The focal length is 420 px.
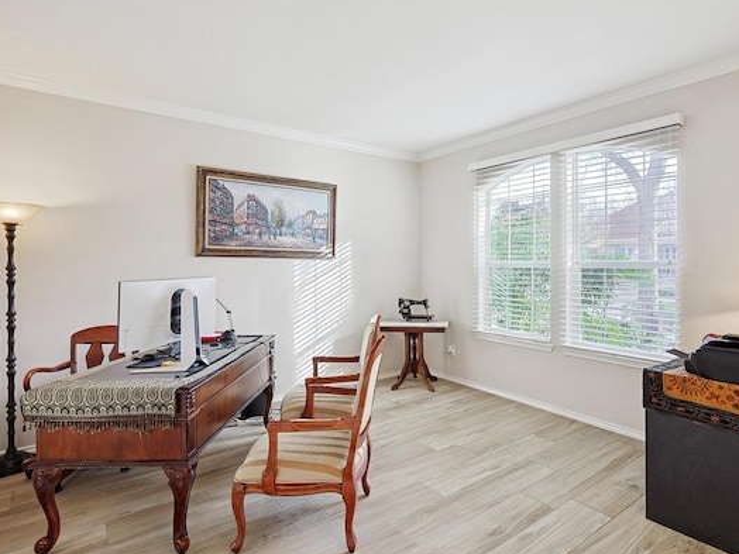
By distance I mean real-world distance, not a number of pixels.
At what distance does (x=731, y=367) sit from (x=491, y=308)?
259 cm

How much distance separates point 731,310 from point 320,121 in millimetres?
3597

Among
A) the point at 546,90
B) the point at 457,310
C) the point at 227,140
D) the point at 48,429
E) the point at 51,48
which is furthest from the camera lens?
the point at 457,310

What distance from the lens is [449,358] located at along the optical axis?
492cm

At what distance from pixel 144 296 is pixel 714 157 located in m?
3.70

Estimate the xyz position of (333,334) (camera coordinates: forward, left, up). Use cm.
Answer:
(464, 38, -62)

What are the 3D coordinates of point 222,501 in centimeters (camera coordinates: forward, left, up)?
(253, 85, -130)

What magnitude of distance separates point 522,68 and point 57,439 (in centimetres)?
342

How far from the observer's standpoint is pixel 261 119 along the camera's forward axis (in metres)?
4.00

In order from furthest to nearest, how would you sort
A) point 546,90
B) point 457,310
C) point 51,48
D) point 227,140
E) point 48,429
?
1. point 457,310
2. point 227,140
3. point 546,90
4. point 51,48
5. point 48,429

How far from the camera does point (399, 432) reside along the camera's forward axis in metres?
3.46

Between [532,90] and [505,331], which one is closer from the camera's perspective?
[532,90]

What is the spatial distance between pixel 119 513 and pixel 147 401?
3.06 feet

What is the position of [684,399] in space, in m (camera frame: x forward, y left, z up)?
(2.07, -1.60, -0.62)

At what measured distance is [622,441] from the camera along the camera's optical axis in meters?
3.15

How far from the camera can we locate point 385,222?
16.5 ft

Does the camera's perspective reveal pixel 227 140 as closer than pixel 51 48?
No

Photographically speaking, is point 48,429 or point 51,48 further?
point 51,48

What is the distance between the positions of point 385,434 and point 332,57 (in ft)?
9.19

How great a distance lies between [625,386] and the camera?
327 centimetres

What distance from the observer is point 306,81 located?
10.3ft

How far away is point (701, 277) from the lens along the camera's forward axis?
112 inches

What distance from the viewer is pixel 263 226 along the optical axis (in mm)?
4155
